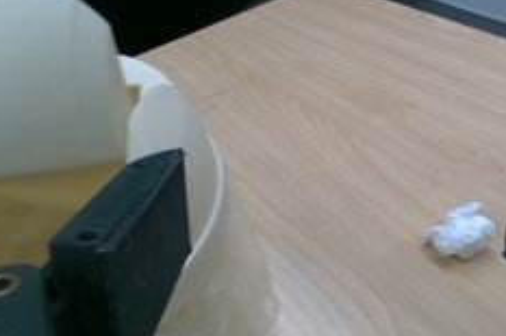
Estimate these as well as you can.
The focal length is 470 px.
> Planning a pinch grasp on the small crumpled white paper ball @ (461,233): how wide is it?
0.036 m.
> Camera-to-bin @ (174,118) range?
0.168 m.
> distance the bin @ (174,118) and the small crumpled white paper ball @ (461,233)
0.198 m.
